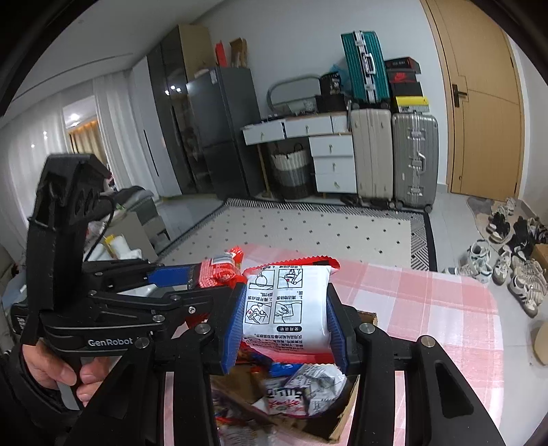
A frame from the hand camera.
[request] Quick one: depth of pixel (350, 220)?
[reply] I'd say 171.9 cm.
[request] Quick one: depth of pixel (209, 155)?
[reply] I'd say 249.2 cm.
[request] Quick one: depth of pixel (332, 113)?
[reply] I'd say 159.7 cm.
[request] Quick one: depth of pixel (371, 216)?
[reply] I'd say 170.8 cm.
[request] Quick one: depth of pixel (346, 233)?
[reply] I'd say 156.1 cm.
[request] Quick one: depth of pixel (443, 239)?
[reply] I'd say 126.0 cm.
